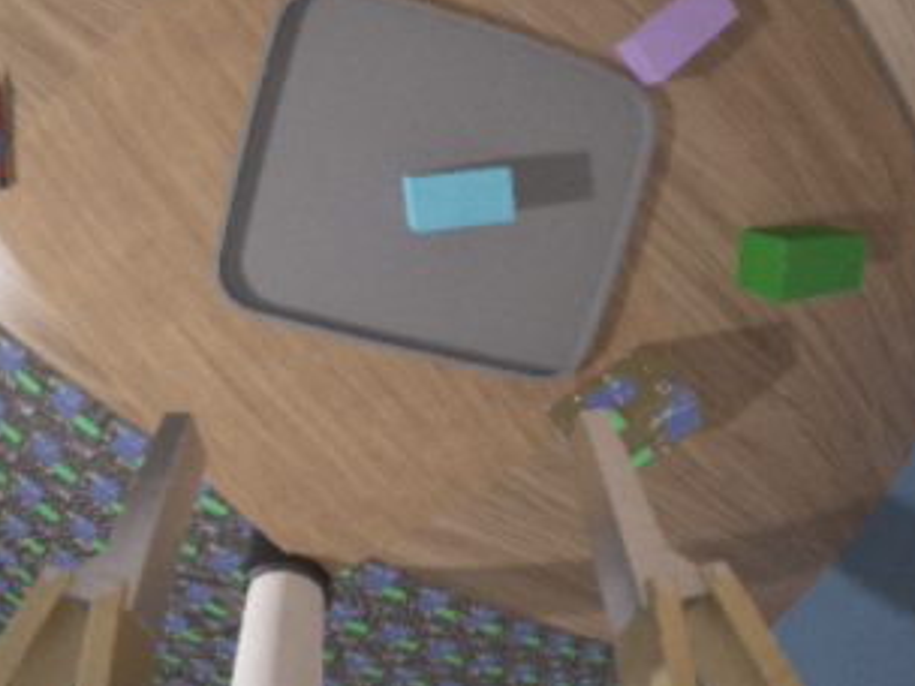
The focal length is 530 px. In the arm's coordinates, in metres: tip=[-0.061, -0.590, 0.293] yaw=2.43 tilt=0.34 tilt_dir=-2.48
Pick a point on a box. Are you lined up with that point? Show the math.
Box: pixel (636, 404)
Where the gripper would land: (361, 260)
Error right in the image ~ 0.205 m
Error up in the image ~ -0.102 m
Image right, in the arm's axes = (cos(yaw), sin(yaw)) = (cos(2.43), sin(2.43)) = (-0.757, 0.653)
Image up, in the arm's axes = (-sin(yaw), cos(yaw)) = (-0.653, -0.757)
Move = error right * image right + error up * image up = 0.205 * (-0.757, 0.653) + (-0.102) * (-0.653, -0.757) = (-0.089, 0.211) m
Goal = tip + move = (-0.061, -0.590) + (-0.089, 0.211) = (-0.150, -0.379) m
Length of the move = sqrt((-0.089)**2 + 0.211**2) = 0.229 m
Lined up (within 0.02 m)? 0.229 >= 0.02, so no
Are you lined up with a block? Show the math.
Block: pixel (459, 197)
Where the gripper would land: (361, 260)
Error right in the image ~ 0.064 m
Error up in the image ~ 0.050 m
Image right, in the arm's axes = (cos(yaw), sin(yaw)) = (cos(2.43), sin(2.43)) = (-0.757, 0.653)
Image up, in the arm's axes = (-sin(yaw), cos(yaw)) = (-0.653, -0.757)
Move = error right * image right + error up * image up = 0.064 * (-0.757, 0.653) + 0.050 * (-0.653, -0.757) = (-0.081, 0.004) m
Goal = tip + move = (-0.061, -0.590) + (-0.081, 0.004) = (-0.142, -0.586) m
Length of the move = sqrt((-0.081)**2 + 0.004**2) = 0.081 m
Lined up (within 0.02 m)? 0.081 >= 0.02, so no
